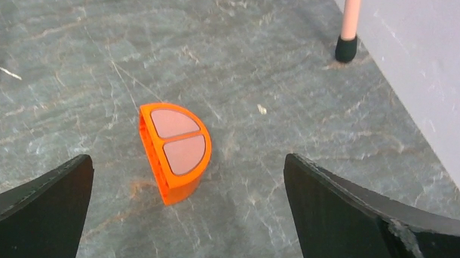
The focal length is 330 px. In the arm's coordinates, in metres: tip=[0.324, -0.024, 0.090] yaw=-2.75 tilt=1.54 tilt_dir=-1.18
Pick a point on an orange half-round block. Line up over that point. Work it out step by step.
Orange half-round block: pixel (174, 134)
Going straight down, the gripper lands at: (171, 223)
Error right in the image ≈ -0.003 m
Error up in the image ≈ 0.048 m
Image right, in the arm's axes = (cos(yaw), sin(yaw)) = (cos(-2.75), sin(-2.75)) = (-0.924, -0.382)
Image up, in the arm's axes = (-sin(yaw), cos(yaw)) = (0.382, -0.924)
Move = error right * image right + error up * image up = -0.003 * (-0.924, -0.382) + 0.048 * (0.382, -0.924) = (0.021, -0.043) m
Goal = tip + move = (0.324, -0.024) + (0.021, -0.043) = (0.345, -0.067) m
Length of the move = sqrt(0.021^2 + (-0.043)^2) = 0.048 m
Lined up to begin with (within 0.02 m)? 0.048 >= 0.02, so no
